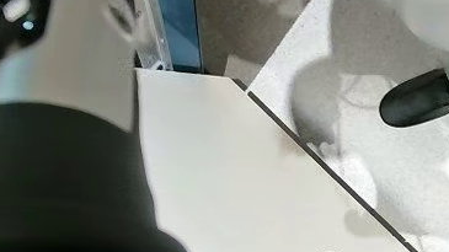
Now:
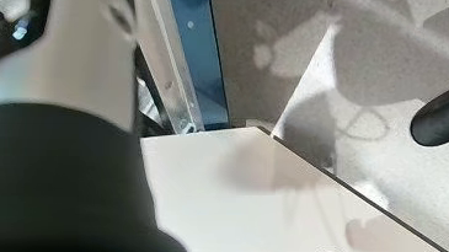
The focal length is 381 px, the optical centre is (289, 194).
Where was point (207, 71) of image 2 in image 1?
[177, 5]
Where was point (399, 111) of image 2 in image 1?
[373, 87]
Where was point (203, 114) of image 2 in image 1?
[173, 52]
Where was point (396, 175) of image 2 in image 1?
[360, 150]
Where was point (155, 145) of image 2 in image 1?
hidden
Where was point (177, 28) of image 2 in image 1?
out of view
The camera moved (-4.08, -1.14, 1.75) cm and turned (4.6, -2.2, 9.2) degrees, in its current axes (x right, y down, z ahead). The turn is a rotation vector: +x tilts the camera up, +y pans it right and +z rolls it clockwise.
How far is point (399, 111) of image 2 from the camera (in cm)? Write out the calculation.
Same point in image 1: (373, 87)
Lens distortion: small
With the camera's turn undone = (373, 87) rotated by (-4.6, 2.2, -9.2) degrees = (371, 106)
Parallax in x = 371 - 399 = -28 px
Pixels from centre = 371 - 289 = 82 px
Depth = (focal length * move right - pixels from centre * move ahead) / parallax = (381 * (-4.08) - 82 * 1.75) / (-28) = (-1554.48 - 143.5) / (-28) = -1697.98 / (-28) = 60.6 cm
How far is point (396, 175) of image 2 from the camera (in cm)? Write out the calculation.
Same point in image 1: (360, 150)
Lens distortion: small
With the camera's turn undone = (360, 150) rotated by (-4.6, 2.2, -9.2) degrees = (369, 168)
Parallax in x = 369 - 396 = -27 px
Pixels from centre = 369 - 289 = 80 px
Depth = (focal length * move right - pixels from centre * move ahead) / parallax = (381 * (-4.08) - 80 * 1.75) / (-27) = (-1554.48 - 140) / (-27) = -1694.48 / (-27) = 62.8 cm
